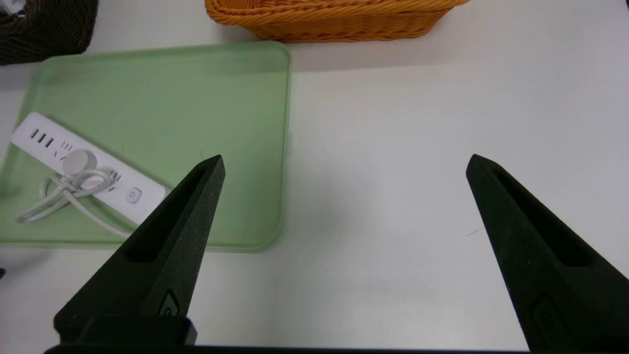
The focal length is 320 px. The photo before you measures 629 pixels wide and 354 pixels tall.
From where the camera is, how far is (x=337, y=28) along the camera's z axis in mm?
381

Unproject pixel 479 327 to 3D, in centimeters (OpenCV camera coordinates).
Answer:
(15.3, 14.0, 29.8)

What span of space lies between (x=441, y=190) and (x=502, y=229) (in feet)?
0.850

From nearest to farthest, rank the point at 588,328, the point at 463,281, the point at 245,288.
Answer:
the point at 588,328 → the point at 463,281 → the point at 245,288

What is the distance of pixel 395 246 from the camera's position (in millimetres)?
331

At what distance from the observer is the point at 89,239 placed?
37.6cm

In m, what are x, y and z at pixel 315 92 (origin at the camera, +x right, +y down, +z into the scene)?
(-0.002, -0.109, 0.399)

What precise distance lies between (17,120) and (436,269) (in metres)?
0.574

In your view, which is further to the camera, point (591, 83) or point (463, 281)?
point (591, 83)

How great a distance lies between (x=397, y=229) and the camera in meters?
0.335

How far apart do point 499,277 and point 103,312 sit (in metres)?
0.338

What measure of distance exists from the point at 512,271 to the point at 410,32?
366 millimetres

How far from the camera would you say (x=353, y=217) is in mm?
346

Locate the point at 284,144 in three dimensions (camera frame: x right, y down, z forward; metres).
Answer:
(-0.038, -0.041, 0.377)

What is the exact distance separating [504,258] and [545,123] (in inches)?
13.09

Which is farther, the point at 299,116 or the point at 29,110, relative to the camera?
the point at 29,110

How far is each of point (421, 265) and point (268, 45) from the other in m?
0.329

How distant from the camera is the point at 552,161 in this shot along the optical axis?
0.335m

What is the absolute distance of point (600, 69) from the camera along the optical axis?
1.174 feet

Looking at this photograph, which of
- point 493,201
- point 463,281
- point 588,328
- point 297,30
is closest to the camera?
point 588,328

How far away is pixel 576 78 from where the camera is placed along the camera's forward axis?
0.358 meters

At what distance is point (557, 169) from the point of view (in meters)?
0.332

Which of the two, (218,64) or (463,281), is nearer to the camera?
(463,281)
